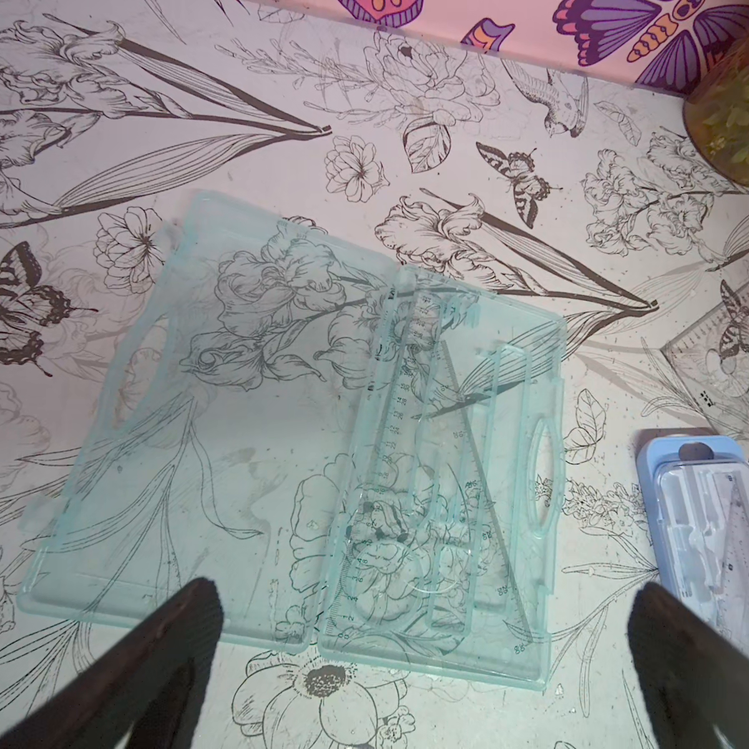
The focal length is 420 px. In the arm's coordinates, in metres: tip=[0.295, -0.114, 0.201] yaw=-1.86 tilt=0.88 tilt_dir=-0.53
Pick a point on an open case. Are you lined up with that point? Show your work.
Open case: pixel (269, 422)
Where the gripper would land if lowered vertically: (344, 568)
Gap right in the image ≈ -0.054 m
Gap up in the image ≈ 0.084 m
Image right, in the arm's axes = (cos(yaw), sin(yaw)) = (cos(-1.86), sin(-1.86)) = (-0.285, -0.958)
Image up, in the arm's axes = (-sin(yaw), cos(yaw)) = (0.958, -0.285)
Move = gap right × image right + gap up × image up = -0.054 × (-0.285, -0.958) + 0.084 × (0.958, -0.285) = (0.096, 0.028) m
Target = tip + move = (0.295, -0.114) + (0.096, 0.028) = (0.391, -0.086) m
Distance to move = √(0.096² + 0.028²) = 0.100 m
Lined up (within 0.02 m)? 0.100 ≥ 0.02, so no
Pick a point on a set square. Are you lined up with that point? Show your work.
Set square: pixel (723, 370)
Where the gripper would land if lowered vertically: (344, 568)
Gap right in the image ≈ 0.350 m
Gap up in the image ≈ 0.157 m
Image right, in the arm's axes = (cos(yaw), sin(yaw)) = (cos(-1.86), sin(-1.86)) = (-0.285, -0.958)
Image up, in the arm's axes = (-sin(yaw), cos(yaw)) = (0.958, -0.285)
Move = gap right × image right + gap up × image up = 0.350 × (-0.285, -0.958) + 0.157 × (0.958, -0.285) = (0.051, -0.380) m
Target = tip + move = (0.295, -0.114) + (0.051, -0.380) = (0.346, -0.494) m
Distance to move = √(0.051² + (-0.380)²) = 0.383 m
Lined up (within 0.02 m)? 0.383 ≥ 0.02, so no
